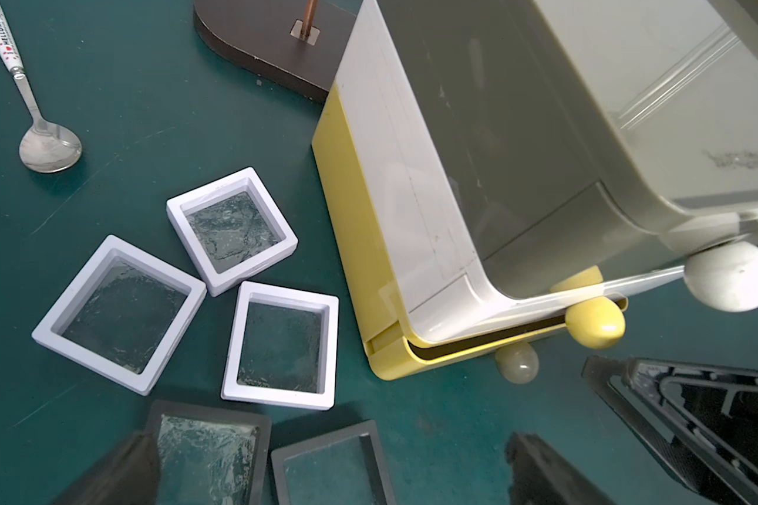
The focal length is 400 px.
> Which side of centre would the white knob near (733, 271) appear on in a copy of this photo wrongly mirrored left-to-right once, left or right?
left
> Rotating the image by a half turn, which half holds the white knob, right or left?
left
